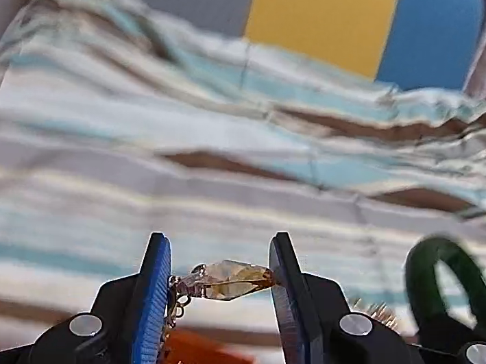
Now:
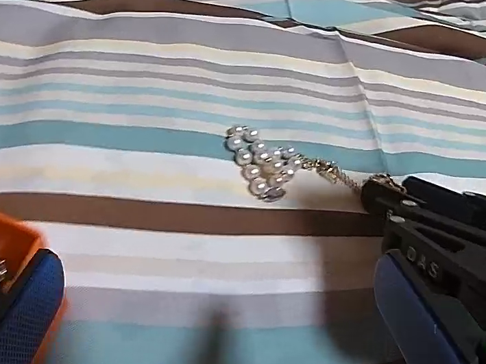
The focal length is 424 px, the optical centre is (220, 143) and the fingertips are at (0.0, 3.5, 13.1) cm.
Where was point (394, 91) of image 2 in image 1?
[395, 245]
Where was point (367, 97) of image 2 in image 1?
[379, 252]
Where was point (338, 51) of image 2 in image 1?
[357, 215]
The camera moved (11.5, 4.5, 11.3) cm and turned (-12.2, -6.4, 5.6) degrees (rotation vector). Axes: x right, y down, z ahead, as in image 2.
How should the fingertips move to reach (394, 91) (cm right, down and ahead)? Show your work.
Same point in image 1: (395, 245)
Lens distortion: too large to triangulate
Depth ≈ 32.0 cm
Right of the camera ≈ 14.1 cm
Down from the camera ≈ -4.2 cm
From the fingertips = (right, down, depth) - fingertips = (14.1, -4.2, 32.0) - (0.0, 3.5, 13.1) = (14.1, -7.7, 18.9) cm
Would the fingertips close on that exact spot? no
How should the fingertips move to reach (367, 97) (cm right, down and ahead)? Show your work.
Same point in image 1: (379, 252)
Lens distortion: too large to triangulate
Depth ≈ 30.5 cm
Right of the camera ≈ 11.1 cm
Down from the camera ≈ -3.5 cm
From the fingertips = (right, down, depth) - fingertips = (11.1, -3.5, 30.5) - (0.0, 3.5, 13.1) = (11.1, -7.0, 17.4) cm
Would the fingertips close on that exact spot? no
